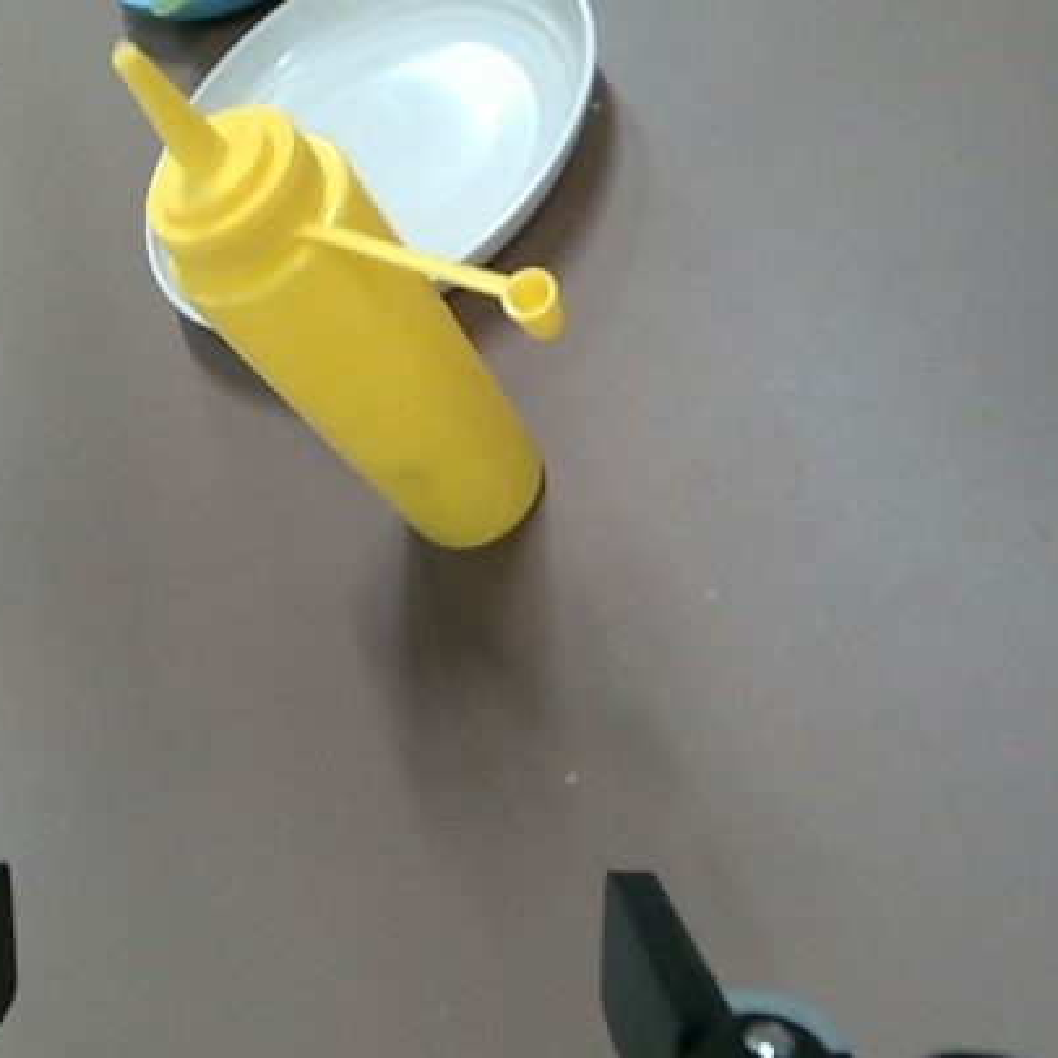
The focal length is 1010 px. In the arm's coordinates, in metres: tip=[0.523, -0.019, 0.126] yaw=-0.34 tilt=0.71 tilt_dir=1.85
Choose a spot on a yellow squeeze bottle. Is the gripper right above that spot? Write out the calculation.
Yellow squeeze bottle: at (287, 259)
Going straight down, the gripper lands at: (552, 932)
Offset right in the picture ≈ -0.004 m
Offset up in the picture ≈ 0.124 m
Picture right, in the arm's axes = (cos(yaw), sin(yaw)) = (cos(-0.34), sin(-0.34)) = (0.943, -0.333)
Picture up, in the arm's axes = (-sin(yaw), cos(yaw)) = (0.333, 0.943)
Move = offset right · picture right + offset up · picture up = -0.004 · (0.943, -0.333) + 0.124 · (0.333, 0.943) = (0.038, 0.118) m
Goal = tip + move = (0.523, -0.019) + (0.038, 0.118) = (0.561, 0.099) m
Length of the move = √(0.038² + 0.118²) = 0.124 m
Lined up (within 0.02 m)? 0.124 ≥ 0.02, so no
